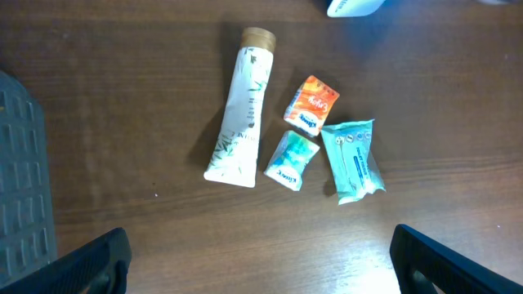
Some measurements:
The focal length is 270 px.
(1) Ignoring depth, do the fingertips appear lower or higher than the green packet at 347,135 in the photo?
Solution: lower
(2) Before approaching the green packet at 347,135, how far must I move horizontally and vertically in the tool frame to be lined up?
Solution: 12 cm right, 8 cm down
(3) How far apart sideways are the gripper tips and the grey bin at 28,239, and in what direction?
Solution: 23 cm left
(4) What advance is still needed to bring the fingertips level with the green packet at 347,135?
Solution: 28 cm
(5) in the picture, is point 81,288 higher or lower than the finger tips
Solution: lower
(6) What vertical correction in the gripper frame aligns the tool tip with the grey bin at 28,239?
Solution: 13 cm down
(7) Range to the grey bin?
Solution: 26 cm
